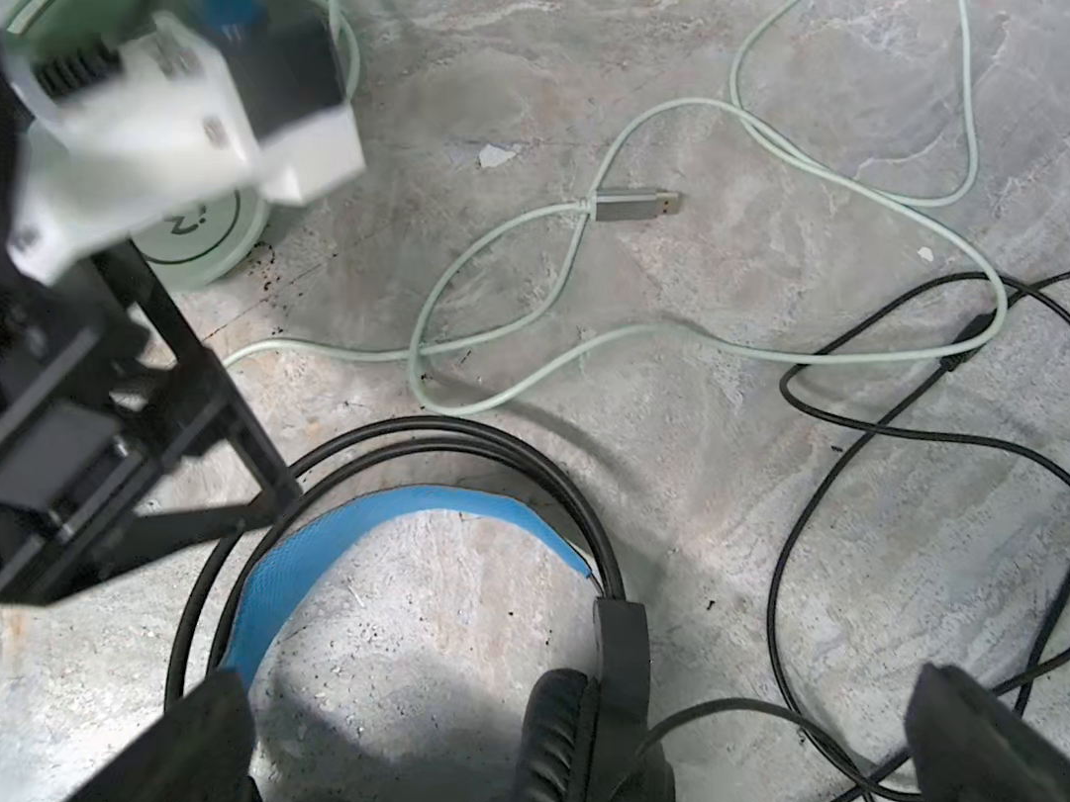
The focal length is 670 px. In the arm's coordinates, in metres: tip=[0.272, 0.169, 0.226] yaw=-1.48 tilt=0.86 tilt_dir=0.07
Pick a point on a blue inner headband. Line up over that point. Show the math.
Blue inner headband: pixel (411, 499)
Going straight down, the gripper lands at: (562, 644)
Error right in the picture ≈ -0.070 m
Error up in the picture ≈ 0.058 m
Picture right, in the arm's axes = (cos(yaw), sin(yaw)) = (cos(-1.48), sin(-1.48)) = (0.091, -0.996)
Picture up, in the arm's axes = (-sin(yaw), cos(yaw)) = (0.996, 0.091)
Move = error right × picture right + error up × picture up = -0.070 × (0.091, -0.996) + 0.058 × (0.996, 0.091) = (0.051, 0.075) m
Target = tip + move = (0.272, 0.169) + (0.051, 0.075) = (0.323, 0.244) m
Distance to move = √(0.051² + 0.075²) = 0.091 m
Lined up to begin with (within 0.02 m)? 0.091 ≥ 0.02, so no
